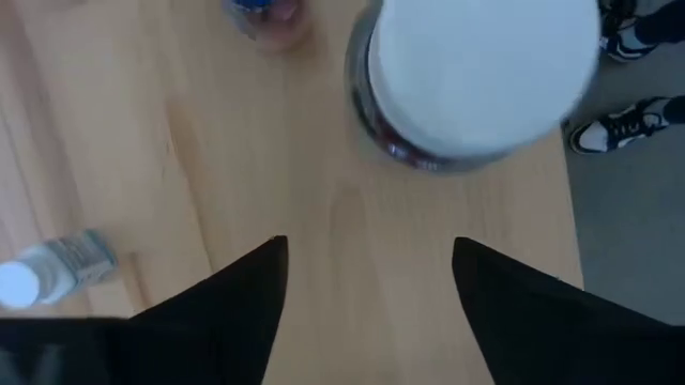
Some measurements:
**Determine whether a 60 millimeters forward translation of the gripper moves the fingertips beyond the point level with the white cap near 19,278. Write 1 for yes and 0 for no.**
0

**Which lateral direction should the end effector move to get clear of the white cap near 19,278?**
Right.

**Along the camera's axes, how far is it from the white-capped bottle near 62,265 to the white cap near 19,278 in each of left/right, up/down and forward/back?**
Left 15 millimeters, down 5 millimeters and back 23 millimeters.

